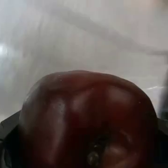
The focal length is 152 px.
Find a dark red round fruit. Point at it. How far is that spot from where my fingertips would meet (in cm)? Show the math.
Where the fingertips would meet: at (79, 112), depth: about 11.0 cm
Dark red round fruit: at (87, 116), depth: about 6.1 cm
Forward = object depth - fingertip depth = 6.1 - 11.0 = -4.9 cm
Right of the fingertips: about -0.1 cm
Down from the fingertips: about -0.7 cm
Distance = sqrt(forward^2 + right^2 + down^2) = sqrt((-4.9)^2 + (-0.1)^2 + (-0.7)^2) = 5.0 cm
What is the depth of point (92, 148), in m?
0.063
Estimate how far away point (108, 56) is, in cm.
19.5
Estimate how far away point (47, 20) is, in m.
0.158
